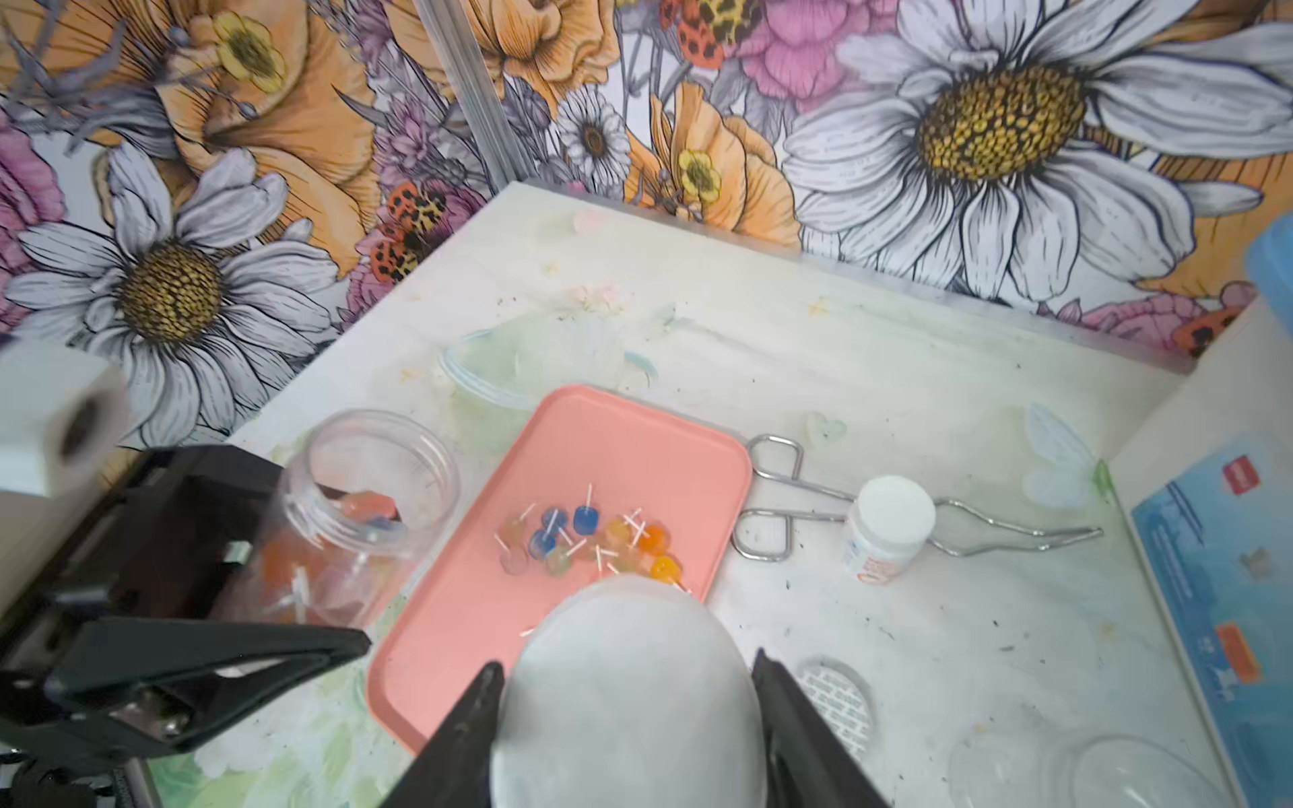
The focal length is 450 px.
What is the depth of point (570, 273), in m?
0.579
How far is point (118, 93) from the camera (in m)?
0.416
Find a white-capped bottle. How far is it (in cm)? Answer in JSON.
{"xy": [889, 518], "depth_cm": 26.8}
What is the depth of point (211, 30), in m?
0.445
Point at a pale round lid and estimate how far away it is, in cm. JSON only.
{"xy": [623, 741], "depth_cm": 8.0}
